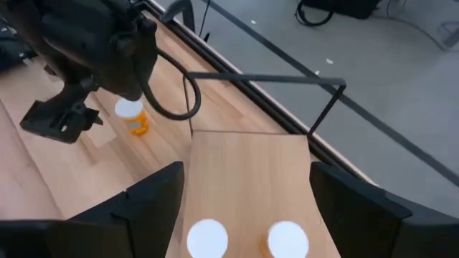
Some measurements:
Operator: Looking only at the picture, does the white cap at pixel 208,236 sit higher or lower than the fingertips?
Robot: lower
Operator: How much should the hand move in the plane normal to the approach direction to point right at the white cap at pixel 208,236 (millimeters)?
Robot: left: 31 millimetres and down: 134 millimetres
